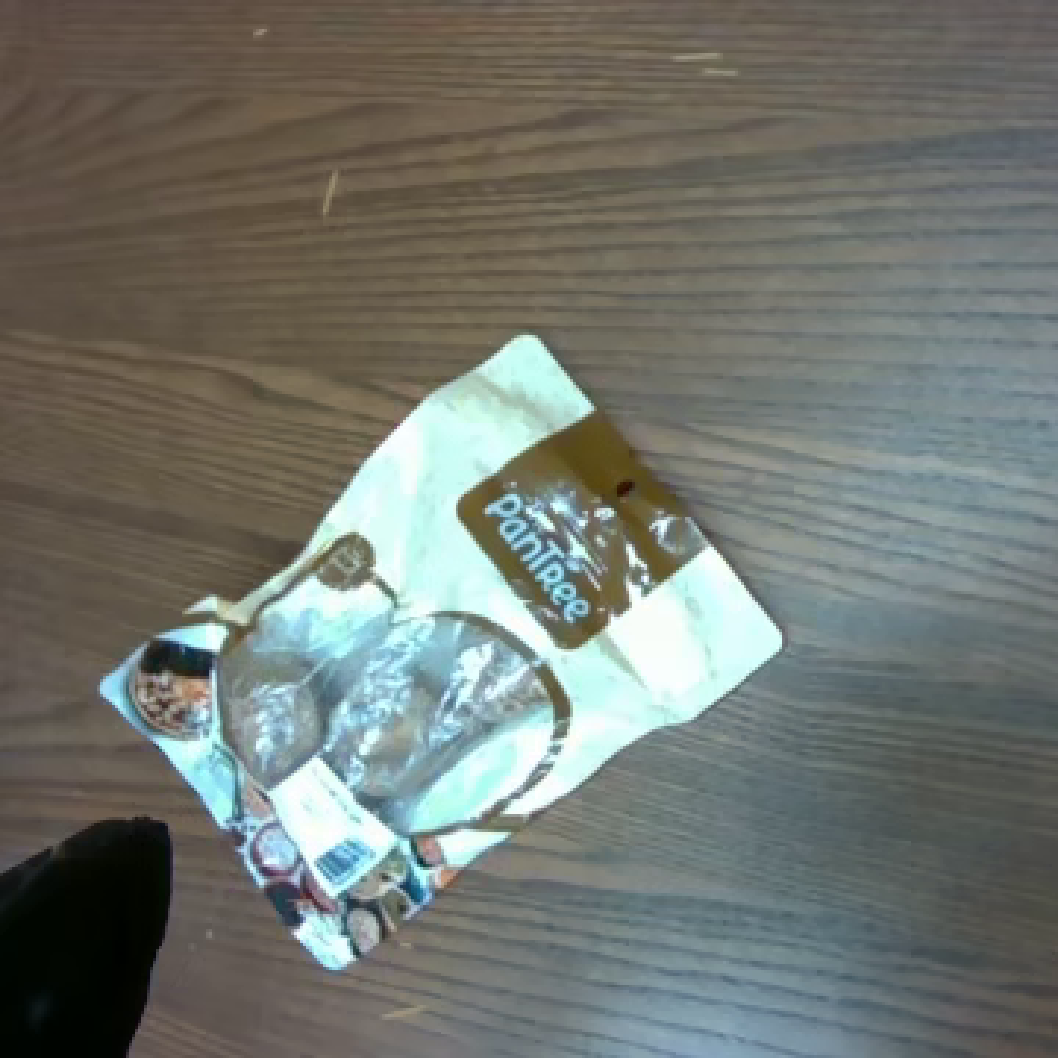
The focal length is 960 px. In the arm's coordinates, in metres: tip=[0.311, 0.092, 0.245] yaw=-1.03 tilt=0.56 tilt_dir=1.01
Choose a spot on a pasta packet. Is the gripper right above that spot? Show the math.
Pasta packet: at (506, 618)
Going straight down, the gripper lands at: (816, 669)
Gap right in the image ≈ -0.108 m
Gap up in the image ≈ 0.016 m
Image right, in the arm's axes = (cos(yaw), sin(yaw)) = (cos(-1.03), sin(-1.03)) = (0.515, -0.857)
Image up, in the arm's axes = (-sin(yaw), cos(yaw)) = (0.857, 0.515)
Move = gap right * image right + gap up * image up = -0.108 * (0.515, -0.857) + 0.016 * (0.857, 0.515) = (-0.042, 0.101) m
Target = tip + move = (0.311, 0.092) + (-0.042, 0.101) = (0.269, 0.193) m
Length of the move = sqrt((-0.042)^2 + 0.101^2) = 0.109 m
Lined up (within 0.02 m)? 0.109 >= 0.02, so no
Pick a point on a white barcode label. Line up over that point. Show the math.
White barcode label: at (345, 839)
Going straight down, the gripper lands at: (816, 669)
Gap right in the image ≈ -0.177 m
Gap up in the image ≈ -0.070 m
Image right, in the arm's axes = (cos(yaw), sin(yaw)) = (cos(-1.03), sin(-1.03)) = (0.515, -0.857)
Image up, in the arm's axes = (-sin(yaw), cos(yaw)) = (0.857, 0.515)
Move = gap right * image right + gap up * image up = -0.177 * (0.515, -0.857) + (-0.070) * (0.857, 0.515) = (-0.151, 0.116) m
Target = tip + move = (0.311, 0.092) + (-0.151, 0.116) = (0.160, 0.208) m
Length of the move = sqrt((-0.151)^2 + 0.116^2) = 0.190 m
Lined up before the move (within 0.02 m)? 0.190 >= 0.02, so no
